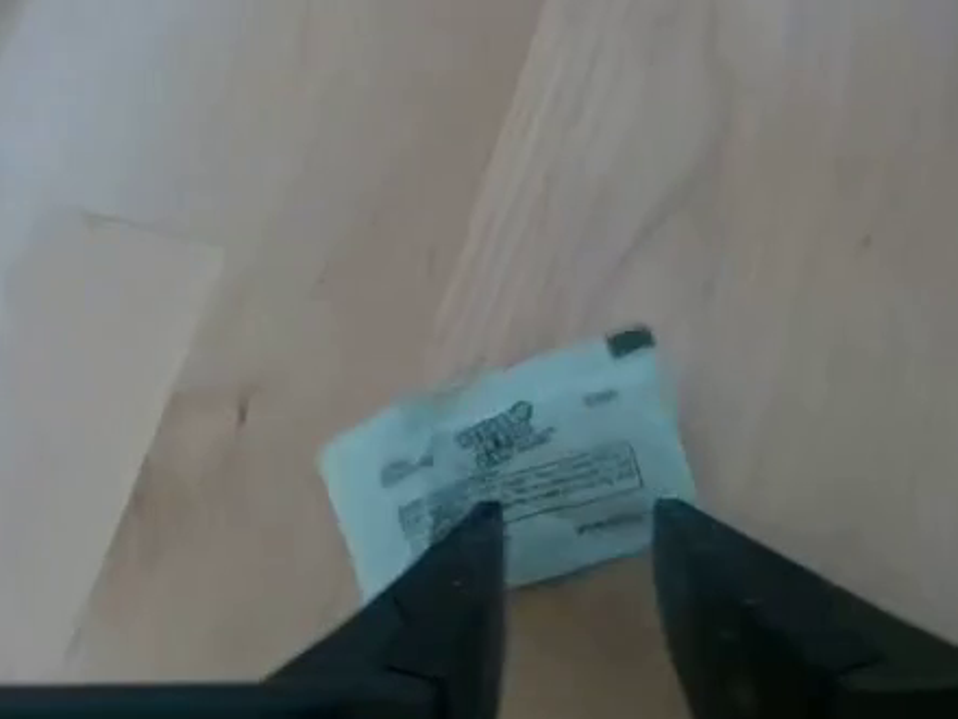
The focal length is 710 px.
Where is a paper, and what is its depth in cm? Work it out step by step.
Location: (549, 439)
Edges: (341, 530), (676, 426)
Span in pixels = √((676 − 341)² + (530 − 426)²) = 351 px
Actual span ≈ 5.9 cm
Depth = focal length × actual span / span in pixels = 710 × 5.9 / 351 = 11.9 cm
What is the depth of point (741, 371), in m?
0.116
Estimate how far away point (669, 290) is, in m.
0.122
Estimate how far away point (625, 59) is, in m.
0.134
